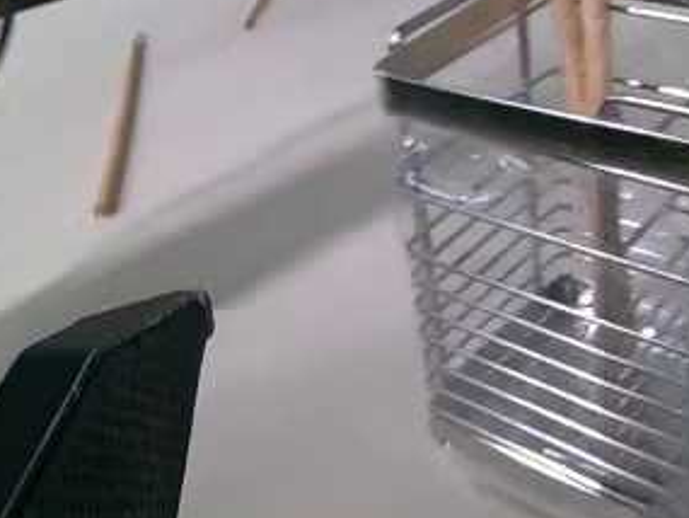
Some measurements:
**distance from camera to point (88, 228) (cm)?**
47.8 centimeters

**camera to point (470, 64) distance pls
In cm, please.**
24.9 centimeters

**How far away from the viewer does point (620, 6) sit (cm)?**
25.4 centimeters

**what is distance of point (233, 219) to the camera
In cm, please.**
46.3 centimeters

